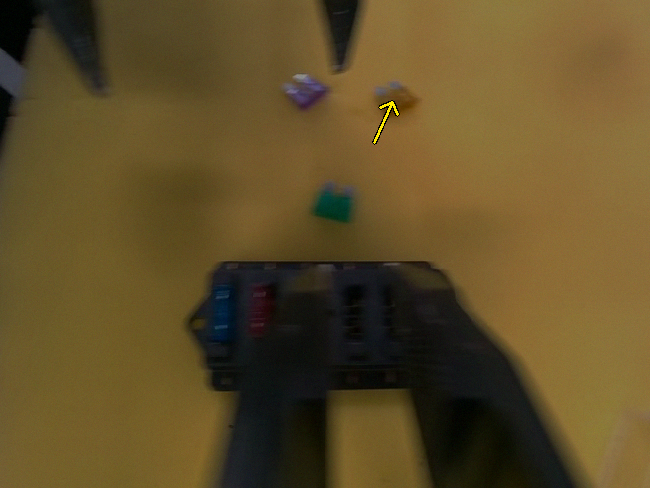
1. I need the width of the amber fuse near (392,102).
It's about 0.7 in across.
